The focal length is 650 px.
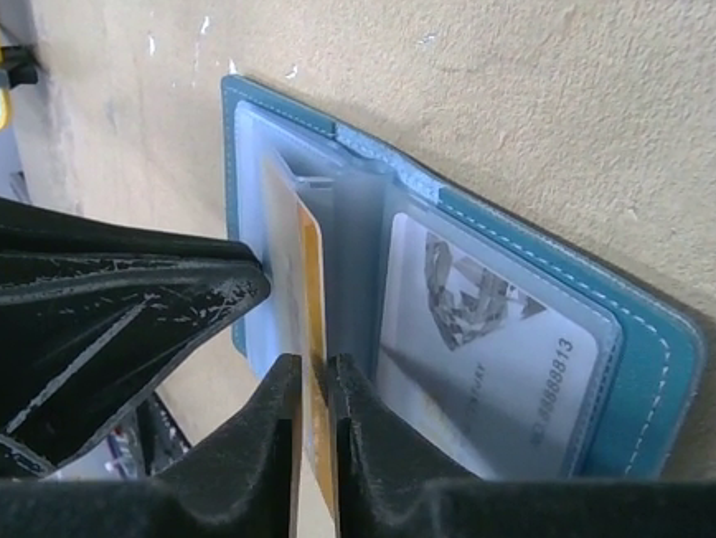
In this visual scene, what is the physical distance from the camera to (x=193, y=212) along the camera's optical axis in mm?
266

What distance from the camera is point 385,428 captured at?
0.318 feet

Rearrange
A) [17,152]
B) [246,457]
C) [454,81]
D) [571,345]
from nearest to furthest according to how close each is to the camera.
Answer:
1. [246,457]
2. [571,345]
3. [454,81]
4. [17,152]

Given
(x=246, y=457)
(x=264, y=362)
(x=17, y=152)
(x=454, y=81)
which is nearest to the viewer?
(x=246, y=457)

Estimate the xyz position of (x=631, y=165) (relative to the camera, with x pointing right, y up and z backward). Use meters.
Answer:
(0.042, 0.016, -0.103)

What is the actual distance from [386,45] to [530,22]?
0.039 metres

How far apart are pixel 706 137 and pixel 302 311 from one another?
9.3 centimetres

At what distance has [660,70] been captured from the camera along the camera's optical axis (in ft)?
0.316

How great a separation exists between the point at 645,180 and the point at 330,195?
66 mm

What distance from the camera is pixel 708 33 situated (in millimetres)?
90

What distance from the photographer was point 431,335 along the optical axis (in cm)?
14.0

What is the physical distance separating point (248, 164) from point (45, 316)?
7.0 cm

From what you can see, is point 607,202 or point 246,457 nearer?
point 246,457

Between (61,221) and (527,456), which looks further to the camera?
(61,221)

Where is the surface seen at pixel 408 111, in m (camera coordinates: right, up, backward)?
(0.011, 0.034, -0.143)

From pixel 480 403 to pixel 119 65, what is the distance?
245 mm

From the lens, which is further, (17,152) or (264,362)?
(17,152)

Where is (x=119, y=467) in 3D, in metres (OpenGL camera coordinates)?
(-0.183, -0.152, -0.479)

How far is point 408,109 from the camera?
0.468ft

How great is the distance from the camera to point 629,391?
0.103 m

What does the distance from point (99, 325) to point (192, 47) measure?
0.111 m

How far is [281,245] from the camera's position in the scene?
0.544 feet

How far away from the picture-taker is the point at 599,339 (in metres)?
0.104
